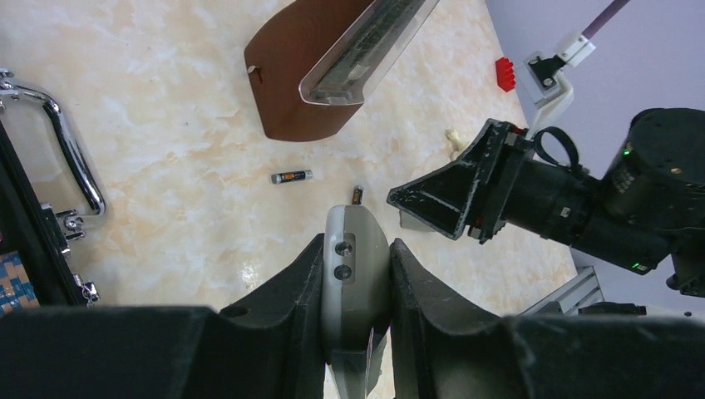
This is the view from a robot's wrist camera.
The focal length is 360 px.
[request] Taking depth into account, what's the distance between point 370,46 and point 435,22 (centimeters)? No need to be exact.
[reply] Approx. 40 centimeters.
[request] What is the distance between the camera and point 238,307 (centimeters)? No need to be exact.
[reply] Approx. 8 centimeters.
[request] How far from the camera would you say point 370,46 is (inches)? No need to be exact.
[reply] Approx. 12 inches.
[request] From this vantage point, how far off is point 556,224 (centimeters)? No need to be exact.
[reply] Approx. 27 centimeters.
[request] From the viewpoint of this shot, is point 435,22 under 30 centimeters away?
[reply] Nope.
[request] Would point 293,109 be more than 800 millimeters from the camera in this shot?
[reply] Nope.
